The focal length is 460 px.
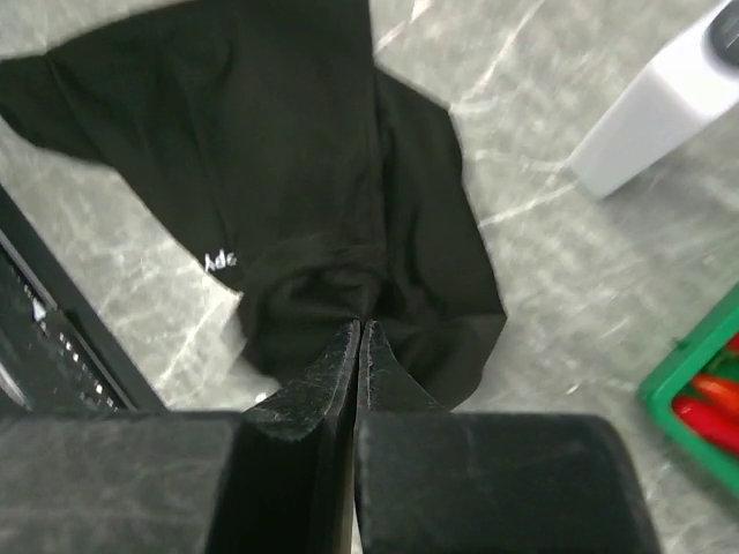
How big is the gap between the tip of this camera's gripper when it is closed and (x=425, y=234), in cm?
24.6

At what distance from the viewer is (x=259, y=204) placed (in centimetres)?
39.8

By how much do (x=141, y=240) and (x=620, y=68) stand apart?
0.461 metres

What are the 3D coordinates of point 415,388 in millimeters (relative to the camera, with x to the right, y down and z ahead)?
(7, 22, 90)

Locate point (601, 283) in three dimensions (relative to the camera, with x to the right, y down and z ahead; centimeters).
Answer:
(18.5, 0.7, 37.6)

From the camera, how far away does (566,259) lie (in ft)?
1.252

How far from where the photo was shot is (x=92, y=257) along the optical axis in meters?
0.429

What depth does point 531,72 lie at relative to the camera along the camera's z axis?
1.318ft

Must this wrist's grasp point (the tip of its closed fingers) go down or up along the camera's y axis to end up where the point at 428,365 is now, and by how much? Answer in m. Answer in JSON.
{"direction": "down", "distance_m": 0.054}

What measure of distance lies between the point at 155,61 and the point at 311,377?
465mm

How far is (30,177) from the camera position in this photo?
446 millimetres

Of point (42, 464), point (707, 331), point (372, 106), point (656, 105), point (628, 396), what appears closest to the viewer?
point (42, 464)

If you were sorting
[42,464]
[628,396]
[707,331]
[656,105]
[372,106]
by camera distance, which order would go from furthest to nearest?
[372,106] > [628,396] > [707,331] > [656,105] > [42,464]

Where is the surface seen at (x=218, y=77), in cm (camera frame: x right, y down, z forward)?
(-15.3, -18.8, 43.1)

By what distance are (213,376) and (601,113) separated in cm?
41.2

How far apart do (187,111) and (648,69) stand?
38.0cm

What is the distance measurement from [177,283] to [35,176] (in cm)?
19.0

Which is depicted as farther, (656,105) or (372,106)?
(372,106)

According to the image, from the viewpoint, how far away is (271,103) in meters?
0.416

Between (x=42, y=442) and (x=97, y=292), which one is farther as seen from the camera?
(x=97, y=292)

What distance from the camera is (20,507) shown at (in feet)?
0.098

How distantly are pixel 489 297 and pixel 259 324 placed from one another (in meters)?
0.194

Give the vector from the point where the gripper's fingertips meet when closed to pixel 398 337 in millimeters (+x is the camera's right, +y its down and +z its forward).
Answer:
(22, 32, 220)

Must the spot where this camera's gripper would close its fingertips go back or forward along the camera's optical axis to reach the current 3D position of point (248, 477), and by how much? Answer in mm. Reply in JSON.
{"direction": "back", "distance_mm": 112}

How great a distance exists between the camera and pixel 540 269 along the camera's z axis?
1.256ft

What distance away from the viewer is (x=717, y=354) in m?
0.338

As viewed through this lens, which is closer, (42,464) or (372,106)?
(42,464)
